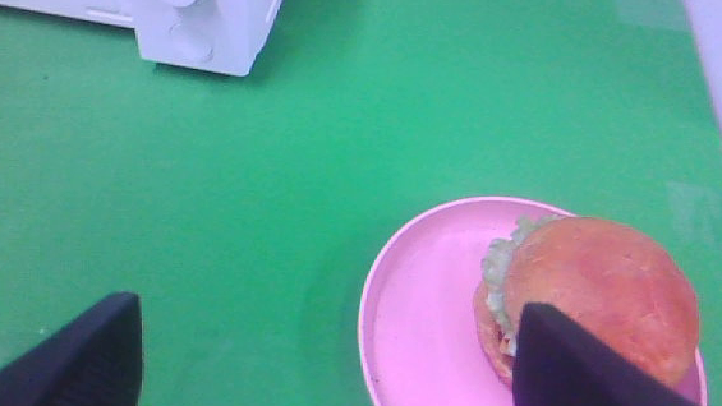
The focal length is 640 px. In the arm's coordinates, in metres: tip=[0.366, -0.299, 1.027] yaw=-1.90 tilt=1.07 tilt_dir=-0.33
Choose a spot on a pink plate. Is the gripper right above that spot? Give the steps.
Pink plate: pixel (419, 314)
Going straight down, the gripper lands: below the picture
Gap right in the picture ≈ 0.063 m
Gap up in the picture ≈ 0.142 m
Picture right, in the arm's axes = (cos(yaw), sin(yaw)) = (cos(-1.90), sin(-1.90)) = (-0.323, -0.946)
Picture up, in the arm's axes = (-sin(yaw), cos(yaw)) = (0.946, -0.323)
Move = gap right · picture right + gap up · picture up = 0.063 · (-0.323, -0.946) + 0.142 · (0.946, -0.323) = (0.114, -0.105) m
Goal = tip + move = (0.366, -0.299) + (0.114, -0.105) = (0.480, -0.404) m
Length of the move = √(0.114² + (-0.105)²) = 0.155 m
Lined up (within 0.02 m)? 0.155 ≥ 0.02, so no
